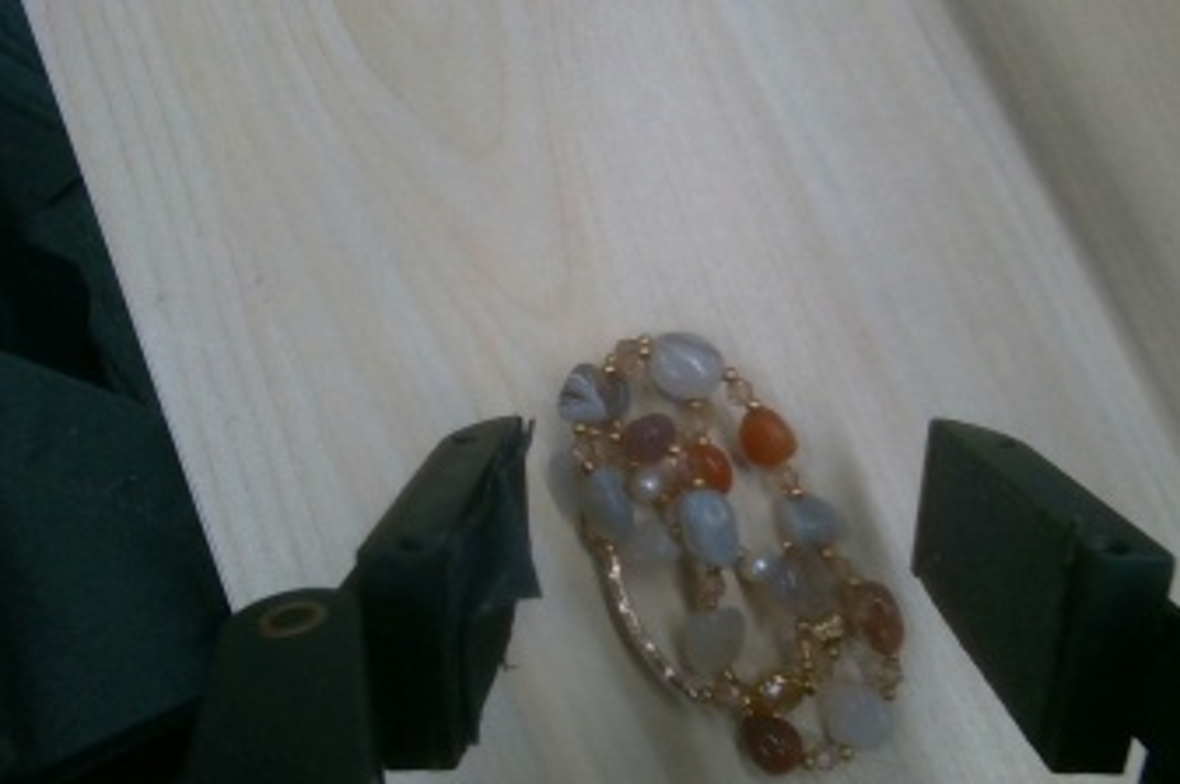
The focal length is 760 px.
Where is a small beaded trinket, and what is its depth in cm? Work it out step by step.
Pixel: (656, 470)
Endpoints: (604, 362), (844, 757)
Apparent size = √((844 - 604)² + (757 - 362)²) = 462 px
Physical size ≈ 7.0 cm
Depth = focal length × physical size / apparent size = 760 × 7.0 / 462 = 11.5 cm
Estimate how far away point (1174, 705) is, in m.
0.063
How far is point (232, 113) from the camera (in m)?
0.127
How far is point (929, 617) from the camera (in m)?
0.119
